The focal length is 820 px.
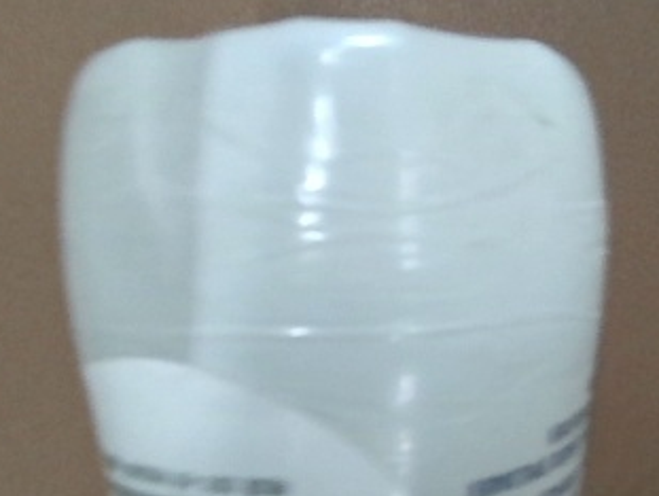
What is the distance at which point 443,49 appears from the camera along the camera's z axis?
0.14m

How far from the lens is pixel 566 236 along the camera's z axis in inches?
5.55

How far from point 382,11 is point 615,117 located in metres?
0.05

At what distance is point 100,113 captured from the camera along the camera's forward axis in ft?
0.52

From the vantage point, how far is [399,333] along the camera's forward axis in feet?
0.39

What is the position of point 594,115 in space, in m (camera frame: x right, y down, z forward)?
(0.051, -0.026, 0.157)

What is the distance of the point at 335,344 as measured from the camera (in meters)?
0.12

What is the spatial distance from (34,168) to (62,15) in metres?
0.03

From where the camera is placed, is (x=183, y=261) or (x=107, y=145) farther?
(x=107, y=145)

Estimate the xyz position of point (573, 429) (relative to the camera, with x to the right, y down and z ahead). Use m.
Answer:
(0.042, 0.031, 0.135)

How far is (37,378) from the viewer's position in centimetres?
18.1

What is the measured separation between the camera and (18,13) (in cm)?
17.9

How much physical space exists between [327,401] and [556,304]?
1.77 inches

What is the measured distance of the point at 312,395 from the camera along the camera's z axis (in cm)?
11.5

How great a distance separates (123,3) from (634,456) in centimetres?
13.7

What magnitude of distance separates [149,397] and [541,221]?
2.69 inches

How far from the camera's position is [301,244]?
0.12 m

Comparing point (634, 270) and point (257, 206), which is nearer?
point (257, 206)

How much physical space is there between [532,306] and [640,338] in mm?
39

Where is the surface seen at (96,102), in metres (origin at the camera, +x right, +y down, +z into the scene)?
(-0.042, -0.026, 0.161)

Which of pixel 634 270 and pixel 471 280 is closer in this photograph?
pixel 471 280
